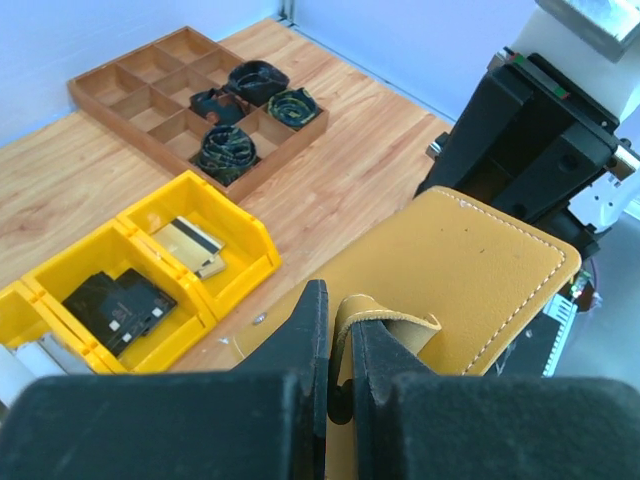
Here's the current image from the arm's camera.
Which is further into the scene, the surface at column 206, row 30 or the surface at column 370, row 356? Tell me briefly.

The surface at column 206, row 30 is the farther one.

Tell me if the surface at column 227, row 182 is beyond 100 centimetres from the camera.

no

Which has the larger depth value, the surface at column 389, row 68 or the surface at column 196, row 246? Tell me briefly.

The surface at column 389, row 68 is deeper.

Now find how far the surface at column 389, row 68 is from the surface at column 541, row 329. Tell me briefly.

About 67.1 centimetres apart.

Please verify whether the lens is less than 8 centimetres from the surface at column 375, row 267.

no

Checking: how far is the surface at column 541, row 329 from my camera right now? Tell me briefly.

It's about 62.6 centimetres away.

